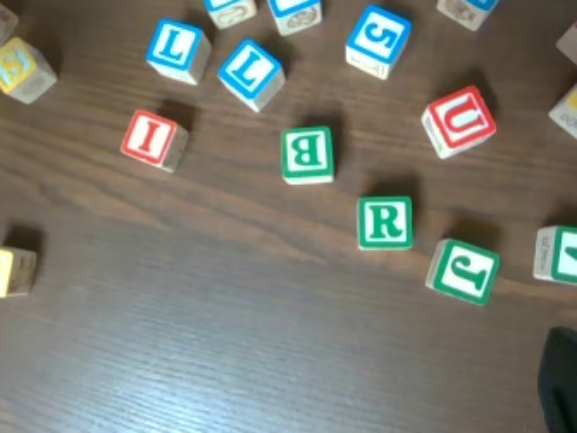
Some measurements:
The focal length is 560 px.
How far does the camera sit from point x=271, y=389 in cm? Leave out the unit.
36.0
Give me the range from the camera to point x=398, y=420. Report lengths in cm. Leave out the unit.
35.1
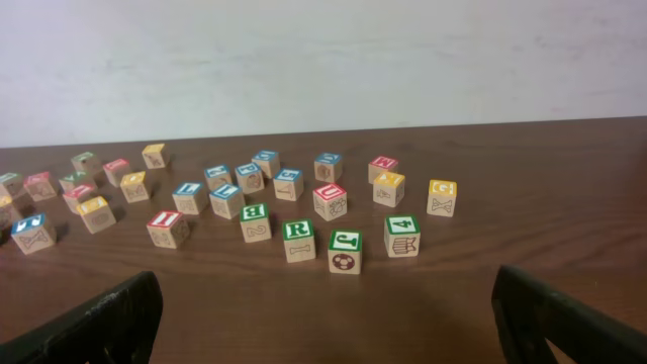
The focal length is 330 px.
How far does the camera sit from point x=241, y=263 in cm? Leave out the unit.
34.2
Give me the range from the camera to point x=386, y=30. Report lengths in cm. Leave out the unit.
53.0
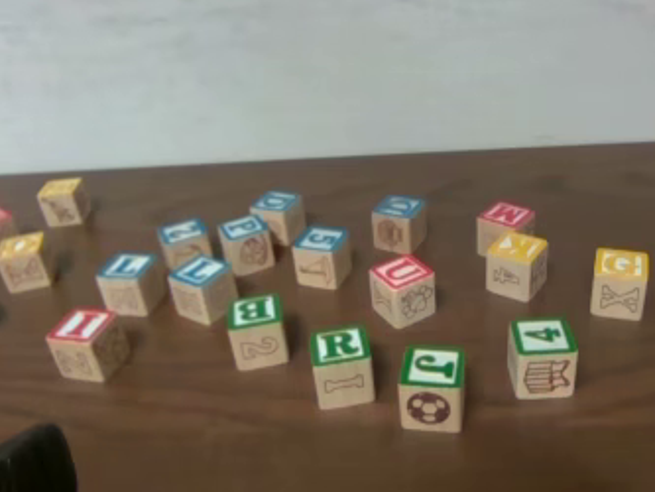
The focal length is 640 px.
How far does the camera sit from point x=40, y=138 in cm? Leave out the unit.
66.4
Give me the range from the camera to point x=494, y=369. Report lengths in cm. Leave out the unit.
35.0
